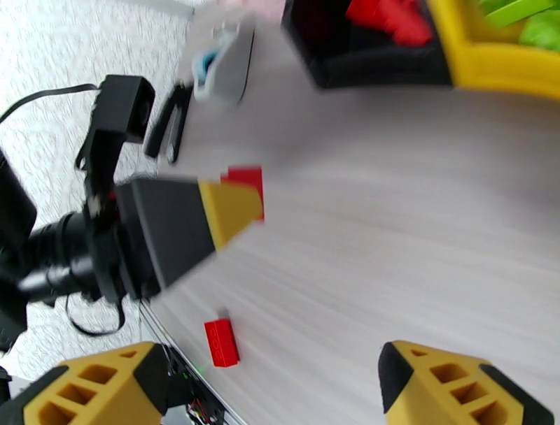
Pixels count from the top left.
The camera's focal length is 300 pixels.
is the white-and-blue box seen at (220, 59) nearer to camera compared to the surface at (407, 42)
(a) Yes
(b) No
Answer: (b) No
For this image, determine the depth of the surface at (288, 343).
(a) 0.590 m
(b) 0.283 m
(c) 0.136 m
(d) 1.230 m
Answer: (b) 0.283 m
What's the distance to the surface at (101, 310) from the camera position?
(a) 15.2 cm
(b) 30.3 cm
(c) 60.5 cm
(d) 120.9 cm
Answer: (c) 60.5 cm
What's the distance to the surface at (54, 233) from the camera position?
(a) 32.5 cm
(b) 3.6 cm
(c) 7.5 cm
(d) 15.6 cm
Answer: (d) 15.6 cm
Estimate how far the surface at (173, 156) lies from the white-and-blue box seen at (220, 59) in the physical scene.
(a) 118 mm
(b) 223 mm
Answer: (b) 223 mm
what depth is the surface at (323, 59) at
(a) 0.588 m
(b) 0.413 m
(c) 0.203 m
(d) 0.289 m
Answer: (c) 0.203 m
